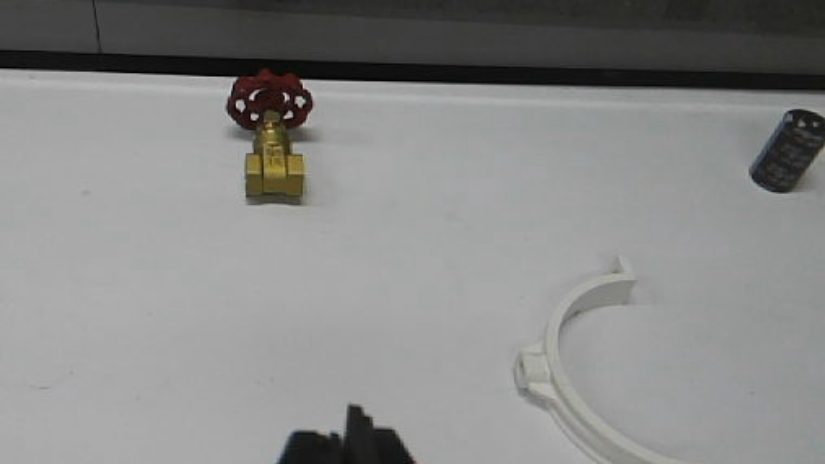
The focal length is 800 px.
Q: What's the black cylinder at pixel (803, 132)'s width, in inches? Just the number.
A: 1.1
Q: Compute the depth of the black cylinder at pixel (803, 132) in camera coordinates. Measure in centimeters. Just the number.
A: 48.8
